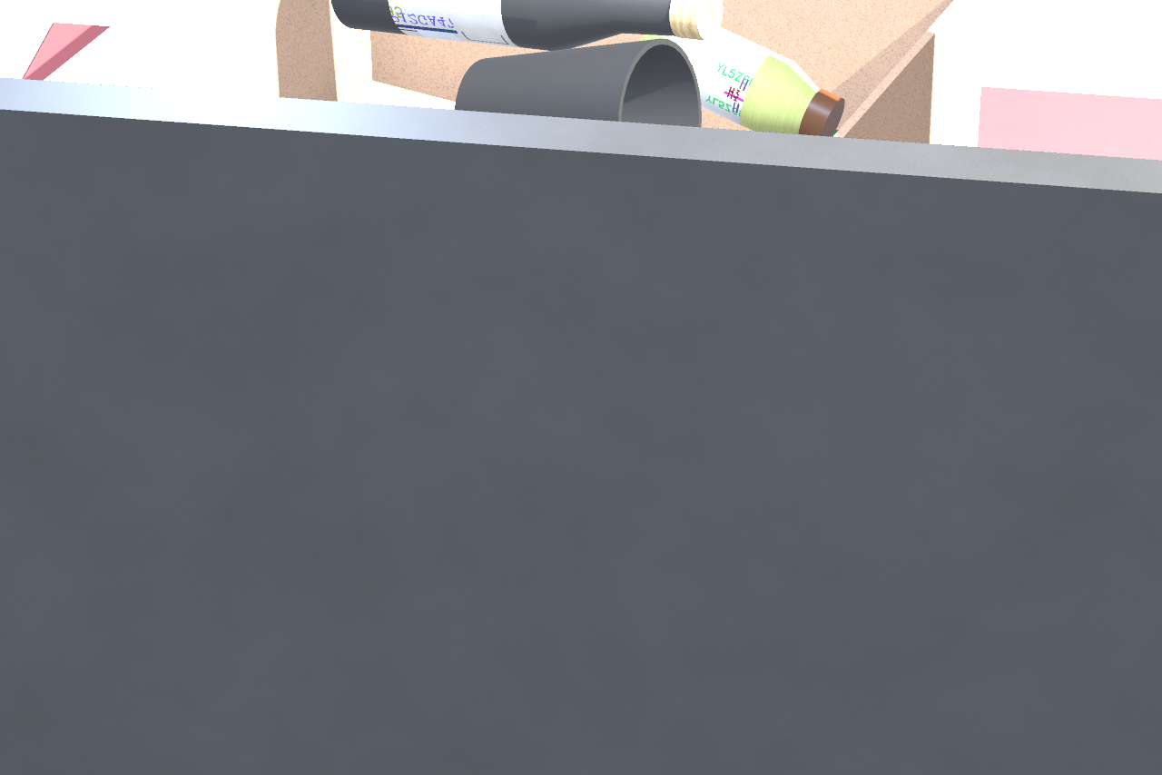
[request] How far does point <435, 15> lie from the point of view of this shot (m)? Digits only.
[reply] 2.08
[request] Camera-to-point <861, 135> range (m)? Digits only.
[reply] 1.91
[request] Point <279, 46> is how far from the camera (m)? Digits only.
[reply] 2.16
[request] If I'm looking through this camera, how far away is the bottle at <758, 86> (m)? Digits only.
[reply] 2.03
[request] Out of point <241, 28> and point <576, 385>, which one is the farther away?
[reply] point <241, 28>
[request] How far off is point <983, 92> from whoever took this picture (m)? Digits only.
[reply] 2.26
[request] Let me know the depth of point <483, 2>. Use m. Digits only.
[reply] 2.06
